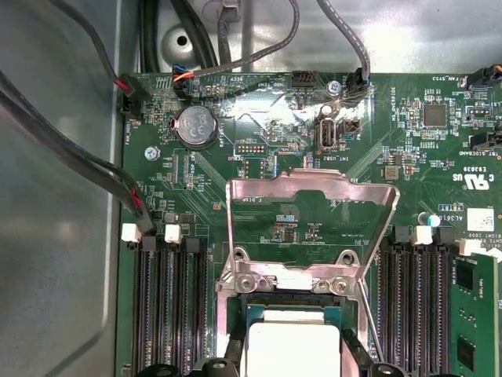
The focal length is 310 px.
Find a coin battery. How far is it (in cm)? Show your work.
Location: (195, 125)
Opposite edges: (180, 110), (212, 142)
Apparent span = √((212 - 180)² + (142 - 110)²) = 45 px
True span ≈ 2.3 cm
Depth = focal length × true span / apparent span = 310 × 2.3 / 45 = 15.8 cm
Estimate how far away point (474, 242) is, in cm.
13.6
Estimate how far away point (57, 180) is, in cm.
11.8
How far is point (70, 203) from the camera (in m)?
0.126
